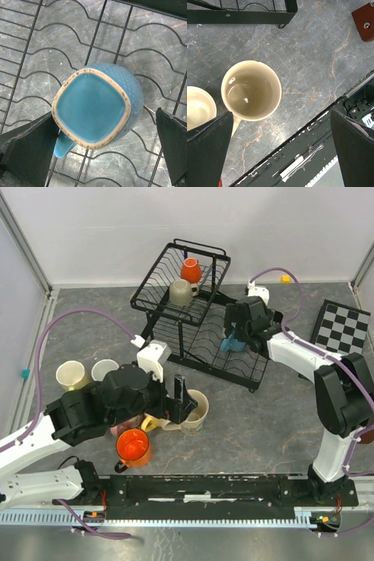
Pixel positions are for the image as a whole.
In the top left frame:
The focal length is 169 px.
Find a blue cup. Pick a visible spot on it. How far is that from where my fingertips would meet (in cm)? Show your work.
Where the fingertips would meet: at (107, 113), depth ~ 15.0 cm
Blue cup: at (95, 105), depth ~ 11.7 cm
Ahead = object depth - fingertip depth = 11.7 - 15.0 = -3.3 cm
Right of the fingertips ~ -0.8 cm
Down from the fingertips ~ -0.9 cm
Distance = sqrt(ahead**2 + right**2 + down**2) = sqrt((-3.3)**2 + (-0.8)**2 + (-0.9)**2) = 3.5 cm
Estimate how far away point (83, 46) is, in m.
0.246
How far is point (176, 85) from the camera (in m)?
0.231
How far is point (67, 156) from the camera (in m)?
0.245
